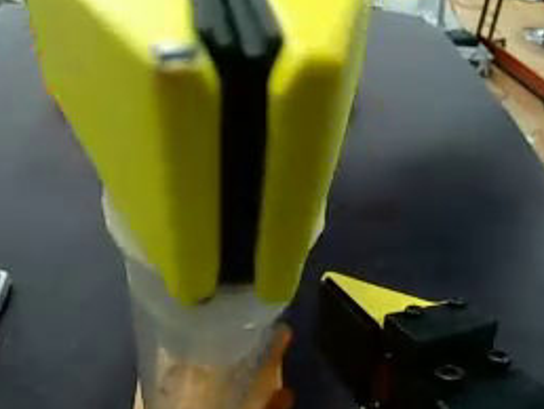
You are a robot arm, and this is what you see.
From the camera's point of view, is pixel (479,102) or pixel (57,148) farther away? -> pixel (479,102)
Which one is farther, camera-wise: pixel (34,203) or pixel (515,45)? -> pixel (515,45)
I'd like to know which is nearer the camera: pixel (469,17) or pixel (456,117). -> pixel (456,117)
Find the depth of pixel (507,310). In centimetres, please. -> 29.9 centimetres
what's the real distance pixel (507,310) to pixel (479,102)
In centimetres, please. -> 28.0 centimetres
I want to know how far pixel (34,203) is from pixel (57,148). In centimetres, please. -> 6.5 centimetres
